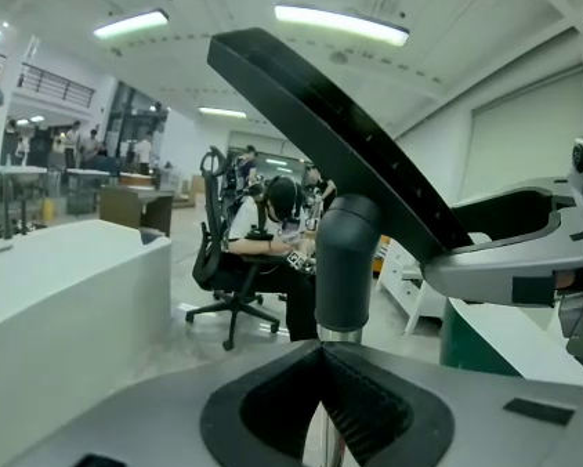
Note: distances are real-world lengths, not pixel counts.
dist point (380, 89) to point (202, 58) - 292 centimeters.
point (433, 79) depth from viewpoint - 199 centimeters.
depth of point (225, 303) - 137 centimeters.
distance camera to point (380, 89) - 272 centimeters.
